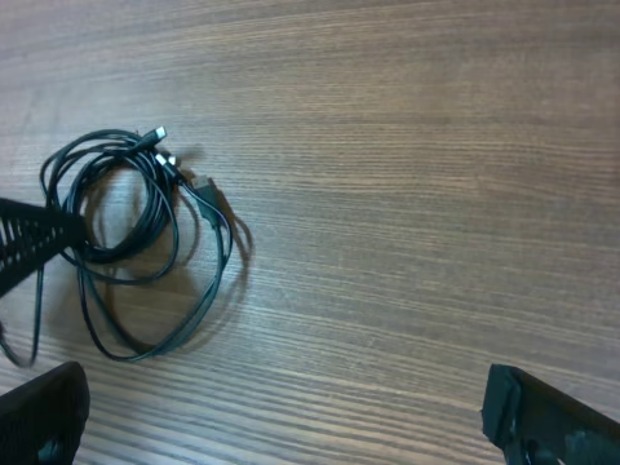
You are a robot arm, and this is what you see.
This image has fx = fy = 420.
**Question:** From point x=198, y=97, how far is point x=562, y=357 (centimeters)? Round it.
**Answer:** roughly 31 cm

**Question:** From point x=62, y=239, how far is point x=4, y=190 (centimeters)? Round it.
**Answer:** roughly 16 cm

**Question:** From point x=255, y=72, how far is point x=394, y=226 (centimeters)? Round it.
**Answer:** roughly 17 cm

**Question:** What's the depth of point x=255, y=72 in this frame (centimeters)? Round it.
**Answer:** roughly 33 cm

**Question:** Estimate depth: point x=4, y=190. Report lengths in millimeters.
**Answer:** roughly 371 mm

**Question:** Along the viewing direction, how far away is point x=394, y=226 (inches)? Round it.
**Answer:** roughly 10 in

